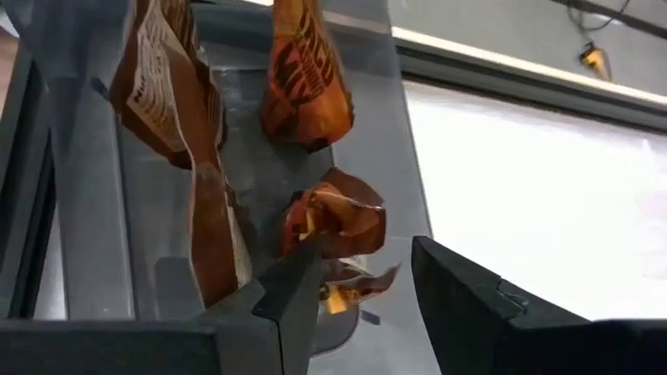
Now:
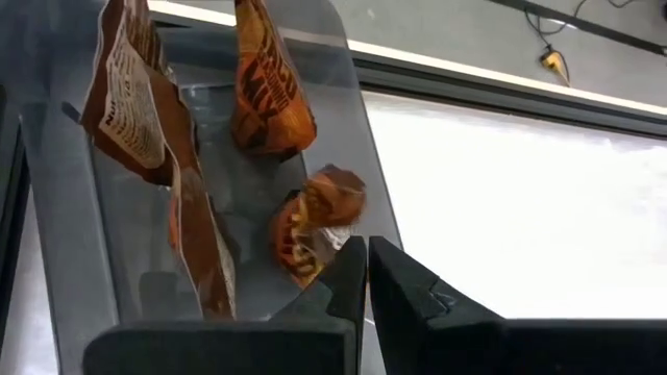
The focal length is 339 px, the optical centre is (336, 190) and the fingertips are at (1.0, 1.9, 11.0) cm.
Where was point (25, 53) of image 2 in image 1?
[61, 25]
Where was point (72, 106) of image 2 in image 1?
[101, 82]
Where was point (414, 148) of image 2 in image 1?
[452, 144]
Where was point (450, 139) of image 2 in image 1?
[490, 135]
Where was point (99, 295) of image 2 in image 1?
[116, 277]
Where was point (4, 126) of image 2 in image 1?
[36, 101]
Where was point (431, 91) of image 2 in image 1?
[473, 83]
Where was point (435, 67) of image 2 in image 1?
[479, 58]
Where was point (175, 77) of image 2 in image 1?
[207, 57]
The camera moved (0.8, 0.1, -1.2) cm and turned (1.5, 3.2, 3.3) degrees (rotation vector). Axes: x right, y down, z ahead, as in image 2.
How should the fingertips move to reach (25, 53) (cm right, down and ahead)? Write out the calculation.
Match in image 1: (61, 25)
Lens distortion: small
Corrected for the turn = (61, 25) rotated by (-1.5, -3.2, -3.3) degrees = (22, 45)
Shift in y = 45 - 53 = -8 px, too small to triangulate
Estimated depth ~ 18.7 cm
Right of the camera ~ -17.4 cm
Down from the camera ~ -7.7 cm
From the fingertips = (right, down, depth) - fingertips = (-17.4, -7.7, 18.7) - (1.0, 1.9, 11.0) = (-18.4, -9.6, 7.7) cm
If I closed now, would that point be between the fingertips? no
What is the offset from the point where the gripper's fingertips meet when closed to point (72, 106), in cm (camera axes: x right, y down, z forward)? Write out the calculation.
Match in image 1: (101, 82)
Lens distortion: small
Corrected for the turn = (101, 82) rotated by (-1.5, -3.2, -3.3) degrees = (68, 102)
Shift in x = 68 - 72 = -4 px, too small to triangulate
Estimated depth ~ 19.2 cm
Right of the camera ~ -15.2 cm
Down from the camera ~ -4.8 cm
From the fingertips = (right, down, depth) - fingertips = (-15.2, -4.8, 19.2) - (1.0, 1.9, 11.0) = (-16.2, -6.7, 8.2) cm
If I closed now, would that point be between the fingertips? no
